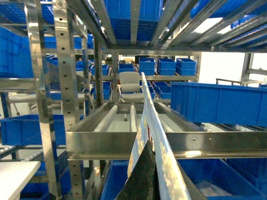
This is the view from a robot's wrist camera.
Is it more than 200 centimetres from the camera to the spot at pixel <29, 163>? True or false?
False

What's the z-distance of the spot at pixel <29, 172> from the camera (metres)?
0.666 metres

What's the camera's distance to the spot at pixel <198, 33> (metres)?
1.075 metres

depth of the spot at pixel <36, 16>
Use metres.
0.600 metres

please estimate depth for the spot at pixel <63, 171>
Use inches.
33.0 inches

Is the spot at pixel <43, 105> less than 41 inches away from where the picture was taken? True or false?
True

